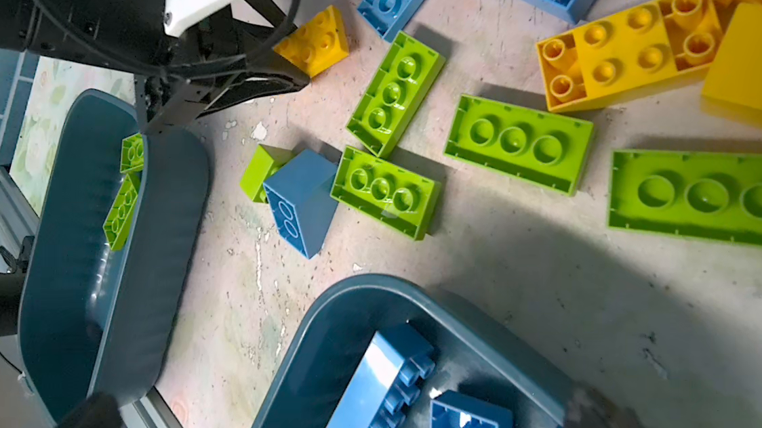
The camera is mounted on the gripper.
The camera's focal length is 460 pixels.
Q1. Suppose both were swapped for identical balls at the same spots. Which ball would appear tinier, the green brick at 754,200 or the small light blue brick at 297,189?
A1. the small light blue brick

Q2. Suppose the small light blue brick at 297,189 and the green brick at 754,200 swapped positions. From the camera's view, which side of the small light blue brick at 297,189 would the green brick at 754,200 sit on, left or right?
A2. left

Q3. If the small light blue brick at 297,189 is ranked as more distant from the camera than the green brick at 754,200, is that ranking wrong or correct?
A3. correct

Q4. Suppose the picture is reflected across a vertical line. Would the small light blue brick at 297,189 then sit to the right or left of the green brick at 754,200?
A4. right

